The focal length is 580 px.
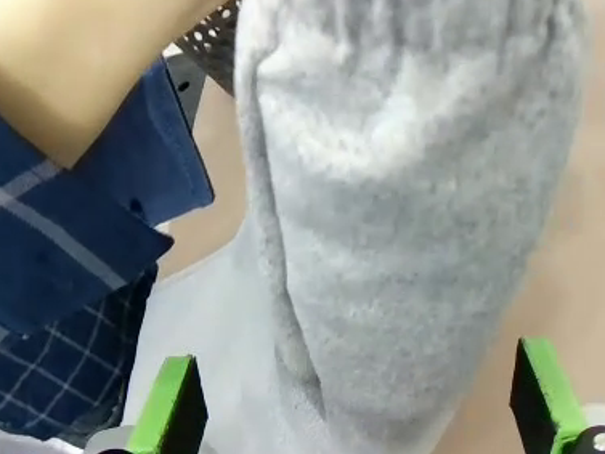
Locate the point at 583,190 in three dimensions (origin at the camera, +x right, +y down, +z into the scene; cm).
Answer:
(25.3, -2.9, 48.0)

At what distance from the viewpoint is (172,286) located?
607mm

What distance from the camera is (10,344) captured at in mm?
523

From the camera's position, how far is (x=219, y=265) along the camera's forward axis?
590 millimetres

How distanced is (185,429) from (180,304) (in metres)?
0.481

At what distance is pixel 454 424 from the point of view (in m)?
0.435

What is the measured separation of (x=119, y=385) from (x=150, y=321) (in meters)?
0.125

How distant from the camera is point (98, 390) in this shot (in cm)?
63.1

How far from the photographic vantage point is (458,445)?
42.4 cm

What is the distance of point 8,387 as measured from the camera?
0.537m

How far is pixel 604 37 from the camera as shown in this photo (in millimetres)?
550

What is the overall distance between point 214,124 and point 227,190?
0.370ft

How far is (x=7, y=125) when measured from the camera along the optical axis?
134 mm

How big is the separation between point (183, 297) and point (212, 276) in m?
0.039

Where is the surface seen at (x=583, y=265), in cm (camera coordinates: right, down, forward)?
(23.6, 3.6, 44.9)

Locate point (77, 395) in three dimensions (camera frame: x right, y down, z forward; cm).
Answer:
(-25.3, 19.6, 60.9)
